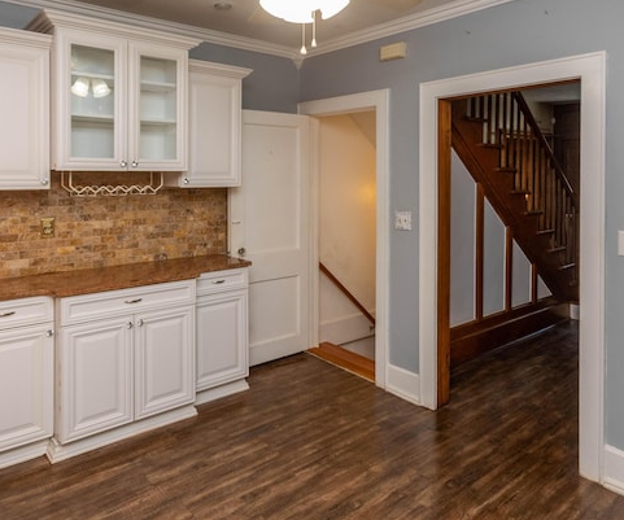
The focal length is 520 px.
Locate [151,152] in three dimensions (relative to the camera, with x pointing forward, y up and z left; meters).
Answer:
(3.36, 0.69, 1.03)

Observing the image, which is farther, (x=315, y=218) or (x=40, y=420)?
(x=315, y=218)

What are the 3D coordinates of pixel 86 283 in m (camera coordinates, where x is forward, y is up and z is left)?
(2.98, -0.13, 1.28)

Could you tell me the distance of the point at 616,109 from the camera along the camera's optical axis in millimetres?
2485

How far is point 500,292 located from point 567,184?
1.81m

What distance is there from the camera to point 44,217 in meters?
3.23

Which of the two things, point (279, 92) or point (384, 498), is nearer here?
point (384, 498)

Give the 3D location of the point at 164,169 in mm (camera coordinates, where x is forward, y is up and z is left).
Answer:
(3361, 584, 948)

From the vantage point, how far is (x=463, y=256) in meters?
4.51

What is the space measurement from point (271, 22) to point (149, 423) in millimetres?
2749

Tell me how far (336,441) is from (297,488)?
20.2 inches

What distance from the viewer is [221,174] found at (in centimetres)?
374

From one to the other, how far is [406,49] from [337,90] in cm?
76

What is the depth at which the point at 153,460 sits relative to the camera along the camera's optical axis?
2890 mm

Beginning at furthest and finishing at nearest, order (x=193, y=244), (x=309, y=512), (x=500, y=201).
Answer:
1. (x=500, y=201)
2. (x=193, y=244)
3. (x=309, y=512)

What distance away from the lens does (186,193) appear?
3.91m

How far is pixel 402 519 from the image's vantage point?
238 centimetres

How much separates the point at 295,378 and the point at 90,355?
5.30 feet

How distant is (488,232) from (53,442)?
3.74m

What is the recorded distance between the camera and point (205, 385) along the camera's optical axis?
141 inches

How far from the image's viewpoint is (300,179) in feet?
14.5

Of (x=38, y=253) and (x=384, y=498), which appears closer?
(x=384, y=498)

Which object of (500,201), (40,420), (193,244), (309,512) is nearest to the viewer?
(309,512)
